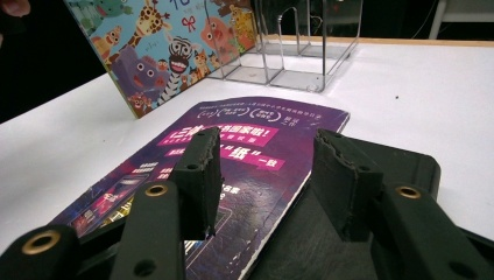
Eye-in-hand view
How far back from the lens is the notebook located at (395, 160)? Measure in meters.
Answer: 0.163 meters.
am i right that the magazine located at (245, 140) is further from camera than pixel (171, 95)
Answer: No.
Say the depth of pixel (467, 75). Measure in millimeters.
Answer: 285 millimeters.
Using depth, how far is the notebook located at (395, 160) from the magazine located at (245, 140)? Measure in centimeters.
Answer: 10.4 centimeters.
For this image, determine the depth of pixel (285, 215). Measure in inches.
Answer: 5.6 inches.
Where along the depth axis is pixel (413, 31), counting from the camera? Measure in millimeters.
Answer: 1572 millimeters.
